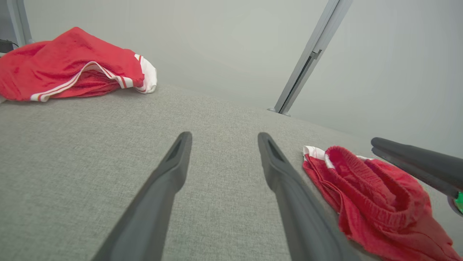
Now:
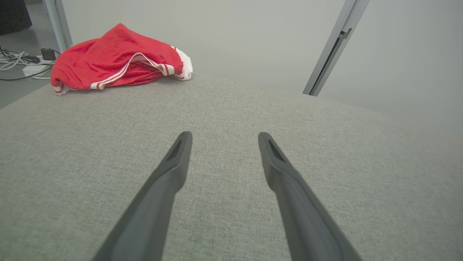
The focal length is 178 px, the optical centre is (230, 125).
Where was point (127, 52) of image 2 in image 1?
[80, 59]
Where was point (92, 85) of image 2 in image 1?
[32, 97]
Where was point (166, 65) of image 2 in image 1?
[123, 77]
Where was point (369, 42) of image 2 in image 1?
[337, 64]
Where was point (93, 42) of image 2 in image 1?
[43, 46]
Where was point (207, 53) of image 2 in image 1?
[180, 61]
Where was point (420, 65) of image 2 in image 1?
[382, 89]
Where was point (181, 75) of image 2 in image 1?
[142, 88]
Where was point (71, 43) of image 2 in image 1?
[30, 38]
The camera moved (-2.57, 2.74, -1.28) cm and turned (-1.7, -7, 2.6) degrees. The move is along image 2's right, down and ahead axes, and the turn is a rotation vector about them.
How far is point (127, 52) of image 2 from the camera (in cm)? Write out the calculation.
Match in image 1: (80, 59)
Lens distortion: too large to triangulate
Depth ≈ 30.4 cm
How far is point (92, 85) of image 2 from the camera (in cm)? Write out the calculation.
Match in image 1: (32, 97)
Lens distortion: too large to triangulate
Depth ≈ 26.5 cm
